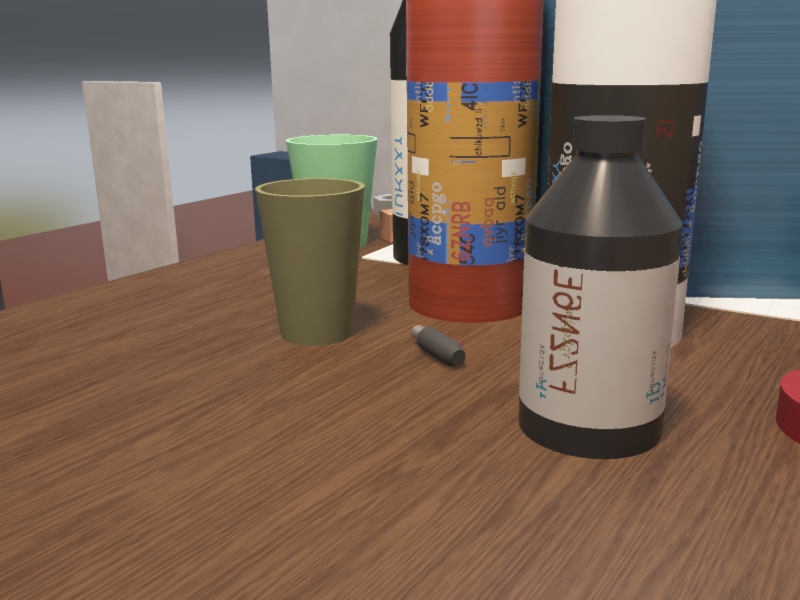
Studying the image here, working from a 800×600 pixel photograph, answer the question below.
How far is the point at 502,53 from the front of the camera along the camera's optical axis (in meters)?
0.47

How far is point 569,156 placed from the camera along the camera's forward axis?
0.45 m

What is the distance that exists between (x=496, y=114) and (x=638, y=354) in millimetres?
207

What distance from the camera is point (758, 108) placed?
1.719 ft

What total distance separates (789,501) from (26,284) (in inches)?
161.13

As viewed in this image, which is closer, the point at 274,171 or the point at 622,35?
the point at 622,35

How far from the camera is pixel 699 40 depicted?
42.3cm

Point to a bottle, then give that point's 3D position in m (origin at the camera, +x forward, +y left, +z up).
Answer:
(599,299), at (0.327, -0.083, 0.000)

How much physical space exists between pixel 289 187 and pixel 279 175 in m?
2.47

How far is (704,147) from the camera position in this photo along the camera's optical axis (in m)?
0.54

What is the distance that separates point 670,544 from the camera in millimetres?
289

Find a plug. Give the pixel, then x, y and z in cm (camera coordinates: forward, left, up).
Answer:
(439, 345), at (45.2, -2.3, -2.6)

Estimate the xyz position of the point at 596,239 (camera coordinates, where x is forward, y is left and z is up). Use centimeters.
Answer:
(32.0, -8.0, 2.5)

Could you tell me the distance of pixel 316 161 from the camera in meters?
0.68

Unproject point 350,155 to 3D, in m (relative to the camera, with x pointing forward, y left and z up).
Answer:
(0.681, 0.043, 0.125)

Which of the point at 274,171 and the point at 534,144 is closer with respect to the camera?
the point at 534,144

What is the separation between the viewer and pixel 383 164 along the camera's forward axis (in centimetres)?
539.1

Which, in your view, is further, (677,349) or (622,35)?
(677,349)

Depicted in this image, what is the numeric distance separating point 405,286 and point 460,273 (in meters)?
0.10
